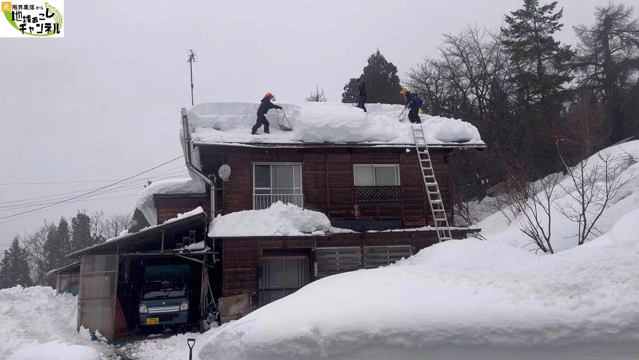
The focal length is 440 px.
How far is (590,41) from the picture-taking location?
3388cm

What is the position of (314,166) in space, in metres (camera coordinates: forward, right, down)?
(15.46, -0.18, -0.46)

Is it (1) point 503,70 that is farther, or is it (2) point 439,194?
(1) point 503,70

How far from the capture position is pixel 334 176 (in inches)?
608

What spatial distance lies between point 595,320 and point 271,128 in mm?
12723

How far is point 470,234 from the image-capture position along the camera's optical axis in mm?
19547

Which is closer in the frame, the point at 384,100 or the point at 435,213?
the point at 435,213

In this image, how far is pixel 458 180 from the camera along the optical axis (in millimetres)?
29031

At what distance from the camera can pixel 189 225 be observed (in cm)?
1417

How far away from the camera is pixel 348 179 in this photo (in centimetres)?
1549

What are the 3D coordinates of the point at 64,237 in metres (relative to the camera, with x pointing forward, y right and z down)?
(51.56, -30.10, 6.73)

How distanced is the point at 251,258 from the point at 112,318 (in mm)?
4170

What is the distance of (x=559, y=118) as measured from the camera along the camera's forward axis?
91.8ft

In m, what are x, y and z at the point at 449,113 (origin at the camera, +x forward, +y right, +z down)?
(31.67, 9.43, -4.81)

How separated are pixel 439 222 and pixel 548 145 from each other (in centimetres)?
1605

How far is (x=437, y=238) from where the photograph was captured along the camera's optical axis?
49.1 feet

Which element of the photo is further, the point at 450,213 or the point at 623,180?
the point at 623,180

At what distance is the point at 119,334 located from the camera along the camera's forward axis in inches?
503

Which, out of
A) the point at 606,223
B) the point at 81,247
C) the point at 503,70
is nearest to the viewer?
the point at 606,223

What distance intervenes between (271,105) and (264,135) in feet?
3.71

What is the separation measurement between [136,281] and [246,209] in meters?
4.97

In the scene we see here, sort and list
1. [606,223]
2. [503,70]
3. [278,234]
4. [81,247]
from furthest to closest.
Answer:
[81,247] → [503,70] → [606,223] → [278,234]

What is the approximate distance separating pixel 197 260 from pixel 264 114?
575 cm
